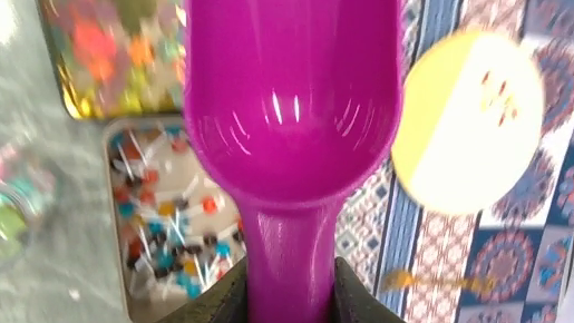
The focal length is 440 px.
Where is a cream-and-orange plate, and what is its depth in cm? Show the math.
Position in the image: (468, 138)
Edge pixels: (451, 214), (488, 32)
Size in pixels = sqrt((488 - 451)**2 + (214 - 32)**2) = 186 px
Real size ~ 20.6 cm
Depth = focal length * real size / size in pixels = 440 * 20.6 / 186 = 48.7 cm
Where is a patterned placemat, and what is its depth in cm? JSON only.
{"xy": [570, 25], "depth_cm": 51.1}
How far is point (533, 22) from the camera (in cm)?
49.4
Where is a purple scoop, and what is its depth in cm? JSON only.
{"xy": [292, 94], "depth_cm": 12.3}
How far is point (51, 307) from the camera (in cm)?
40.8
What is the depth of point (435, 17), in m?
0.451
